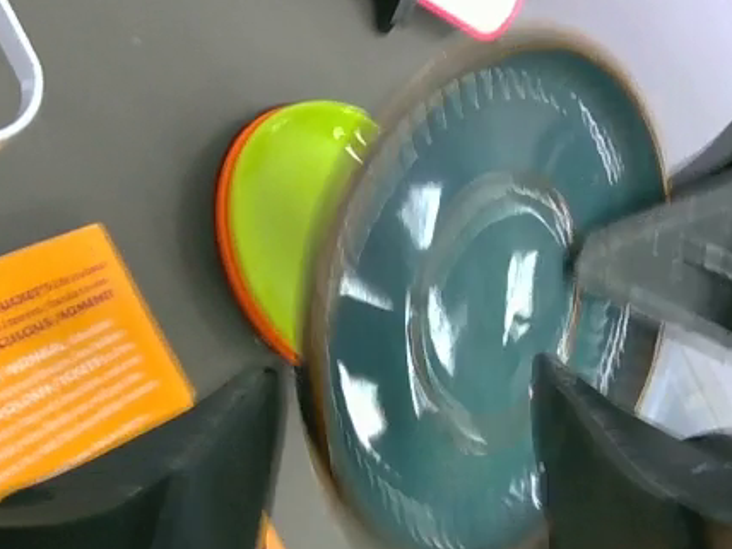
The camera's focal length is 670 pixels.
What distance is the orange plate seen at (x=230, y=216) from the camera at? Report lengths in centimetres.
approximately 30.4 cm
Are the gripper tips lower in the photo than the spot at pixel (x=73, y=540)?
no
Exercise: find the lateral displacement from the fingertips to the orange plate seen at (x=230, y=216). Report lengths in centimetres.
8.0 cm left
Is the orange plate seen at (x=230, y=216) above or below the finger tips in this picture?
above
